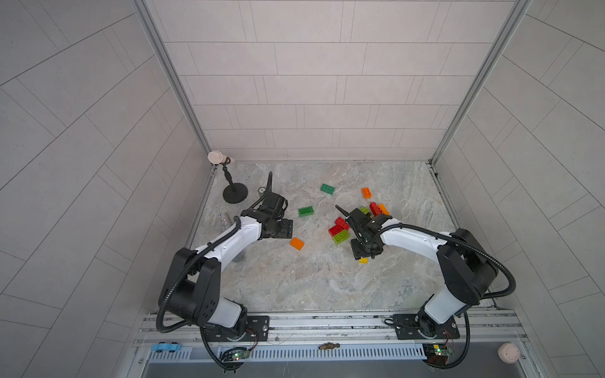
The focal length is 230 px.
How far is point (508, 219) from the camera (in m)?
0.80
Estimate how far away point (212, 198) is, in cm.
105.8
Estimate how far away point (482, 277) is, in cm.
46.0
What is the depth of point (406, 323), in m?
0.74
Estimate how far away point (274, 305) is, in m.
0.78
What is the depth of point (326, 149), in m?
1.19
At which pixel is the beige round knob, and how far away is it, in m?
(508, 352), 0.673 m
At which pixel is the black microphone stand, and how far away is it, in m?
(233, 193), 1.057 m
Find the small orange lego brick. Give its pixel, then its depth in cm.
(366, 194), 105.8 cm
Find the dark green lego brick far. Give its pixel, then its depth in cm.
(325, 188), 108.2 cm
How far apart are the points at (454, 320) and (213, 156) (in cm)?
97.4
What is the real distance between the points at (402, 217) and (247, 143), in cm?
80.8
